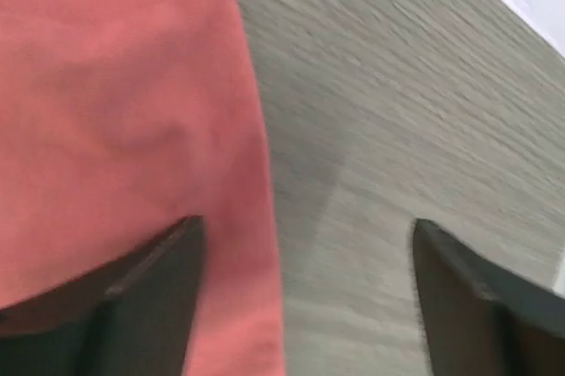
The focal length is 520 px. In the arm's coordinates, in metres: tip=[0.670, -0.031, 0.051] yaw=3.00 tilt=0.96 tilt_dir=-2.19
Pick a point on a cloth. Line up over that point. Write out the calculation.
Cloth: pixel (79, 108)
Spot straight below the gripper: (274, 219)
Error right in the image ≈ -0.057 m
Error up in the image ≈ 0.033 m
Image right, in the arm's axes = (cos(yaw), sin(yaw)) = (cos(3.00), sin(3.00)) = (-0.990, 0.141)
Image up, in the arm's axes = (-sin(yaw), cos(yaw)) = (-0.141, -0.990)
Move = error right × image right + error up × image up = -0.057 × (-0.990, 0.141) + 0.033 × (-0.141, -0.990) = (0.052, -0.041) m
Target = tip + move = (0.670, -0.031) + (0.052, -0.041) = (0.722, -0.072) m
Distance to move = √(0.052² + (-0.041)²) = 0.066 m
Already lined up (within 0.02 m)? 0.066 ≥ 0.02, so no
